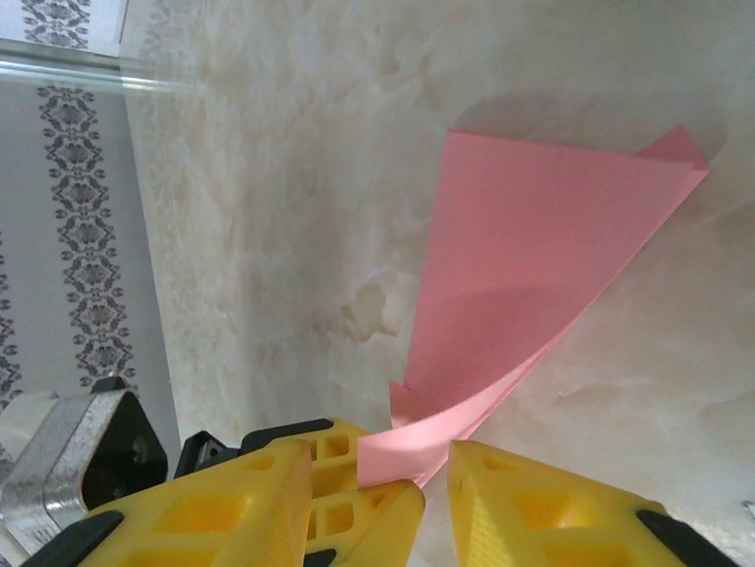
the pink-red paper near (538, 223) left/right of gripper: right
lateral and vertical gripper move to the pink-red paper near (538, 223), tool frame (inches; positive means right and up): (1.9, 1.1)
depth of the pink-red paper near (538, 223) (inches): 5.5
